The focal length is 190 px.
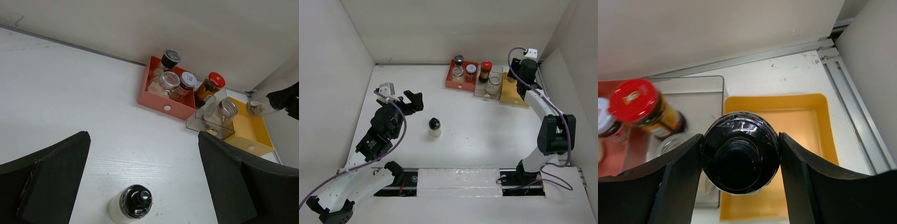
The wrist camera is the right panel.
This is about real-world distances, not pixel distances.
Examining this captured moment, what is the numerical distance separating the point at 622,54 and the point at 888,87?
0.534m

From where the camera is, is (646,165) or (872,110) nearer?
(646,165)

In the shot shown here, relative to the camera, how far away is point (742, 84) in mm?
412

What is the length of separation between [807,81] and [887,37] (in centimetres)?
16.5

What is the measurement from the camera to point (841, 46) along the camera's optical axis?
0.458 metres

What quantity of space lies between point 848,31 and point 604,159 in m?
0.600

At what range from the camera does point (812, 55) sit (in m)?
0.438

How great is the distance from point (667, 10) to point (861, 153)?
0.429 m

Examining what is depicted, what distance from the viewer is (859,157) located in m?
0.339

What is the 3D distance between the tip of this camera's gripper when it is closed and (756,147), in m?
0.029

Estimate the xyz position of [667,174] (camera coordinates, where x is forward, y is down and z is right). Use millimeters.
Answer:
(80, 26, -35)

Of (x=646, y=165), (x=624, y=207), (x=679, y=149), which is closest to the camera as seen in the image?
(x=624, y=207)

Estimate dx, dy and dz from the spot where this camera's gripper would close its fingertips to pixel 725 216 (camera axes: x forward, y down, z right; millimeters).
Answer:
(122, 134, -30)

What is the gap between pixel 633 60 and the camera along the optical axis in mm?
385

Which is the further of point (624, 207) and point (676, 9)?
point (676, 9)

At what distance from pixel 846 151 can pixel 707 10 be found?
14.20 inches

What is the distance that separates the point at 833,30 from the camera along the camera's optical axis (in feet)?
1.433

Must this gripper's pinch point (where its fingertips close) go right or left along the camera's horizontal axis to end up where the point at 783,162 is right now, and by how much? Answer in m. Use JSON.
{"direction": "right", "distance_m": 0.030}

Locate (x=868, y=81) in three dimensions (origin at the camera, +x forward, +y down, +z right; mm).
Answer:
(402, -70, 263)

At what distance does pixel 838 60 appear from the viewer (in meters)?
0.437

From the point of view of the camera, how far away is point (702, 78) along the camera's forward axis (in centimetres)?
42.1

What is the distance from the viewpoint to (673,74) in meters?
0.433

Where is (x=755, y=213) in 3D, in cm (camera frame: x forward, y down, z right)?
(30.8, 16.8, 1.1)

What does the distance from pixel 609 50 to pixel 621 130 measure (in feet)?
0.548

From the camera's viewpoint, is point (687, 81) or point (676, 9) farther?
point (687, 81)

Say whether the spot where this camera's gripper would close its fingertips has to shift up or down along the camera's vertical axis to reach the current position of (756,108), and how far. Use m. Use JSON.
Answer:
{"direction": "up", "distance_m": 0.029}

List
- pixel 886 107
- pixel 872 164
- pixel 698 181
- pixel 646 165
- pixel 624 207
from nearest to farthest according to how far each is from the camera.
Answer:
pixel 624 207
pixel 646 165
pixel 698 181
pixel 872 164
pixel 886 107
